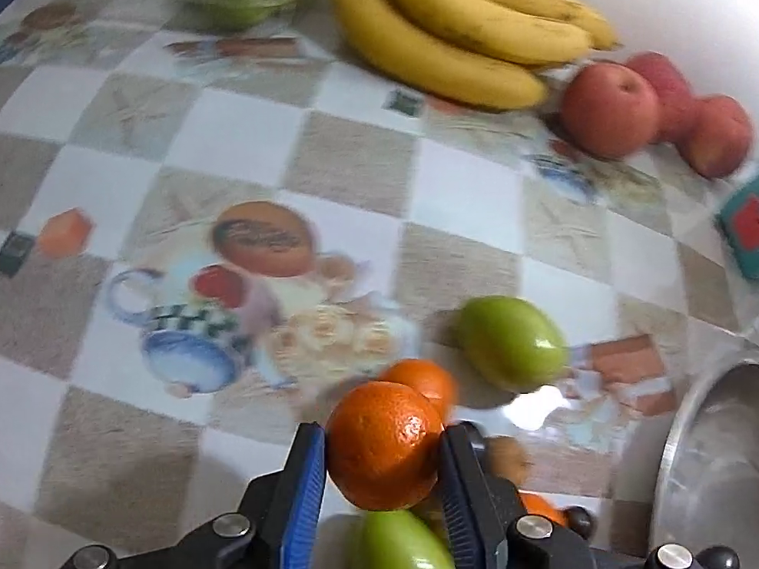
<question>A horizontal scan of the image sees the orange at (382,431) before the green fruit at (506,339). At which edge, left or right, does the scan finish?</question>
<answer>right</answer>
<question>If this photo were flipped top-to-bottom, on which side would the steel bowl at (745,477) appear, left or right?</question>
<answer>right</answer>
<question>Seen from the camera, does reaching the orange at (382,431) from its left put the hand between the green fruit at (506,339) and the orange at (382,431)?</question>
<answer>no</answer>
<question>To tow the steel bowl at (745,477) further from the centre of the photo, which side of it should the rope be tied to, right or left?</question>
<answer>right</answer>
